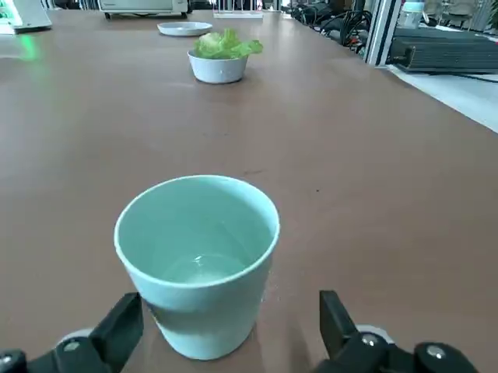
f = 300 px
[request] Estimate the left/right move needed to align the gripper with the small pale mint-green cup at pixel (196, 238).
[reply] 2.6 cm to the left.
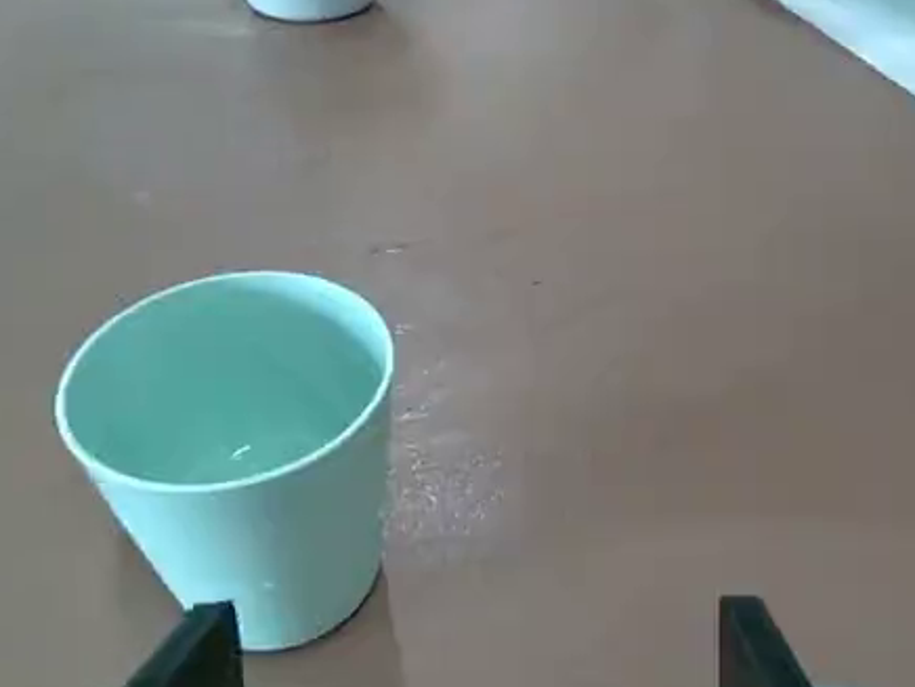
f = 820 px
[request] Estimate the left/right move needed to align the gripper with the small pale mint-green cup.
[reply] 8.4 cm to the left.
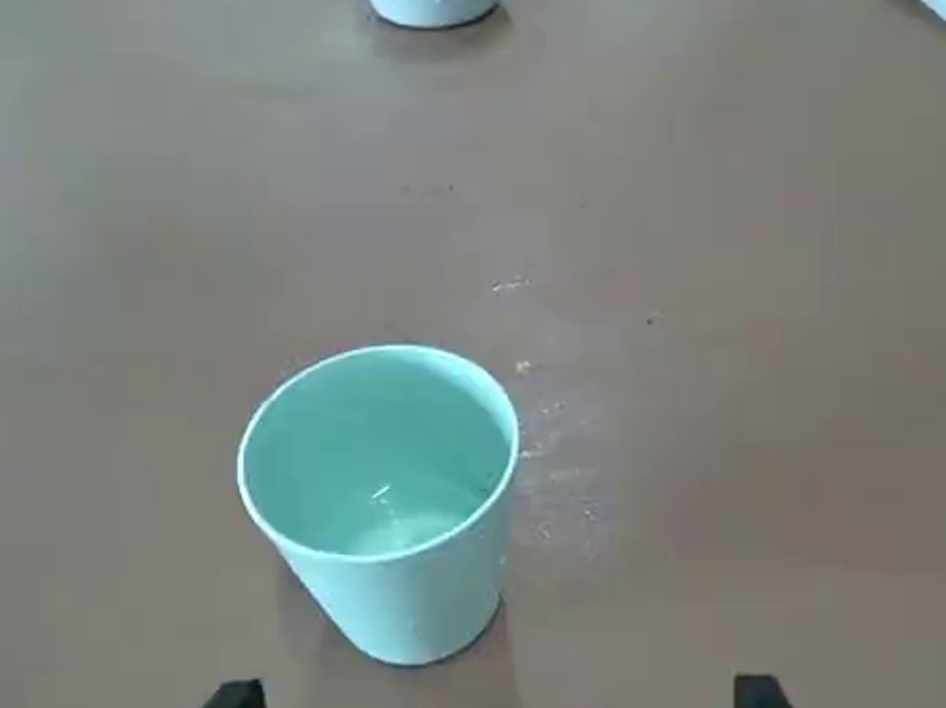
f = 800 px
[request] Estimate the left/right move needed to align the gripper with the small pale mint-green cup.
[reply] 5.1 cm to the left.
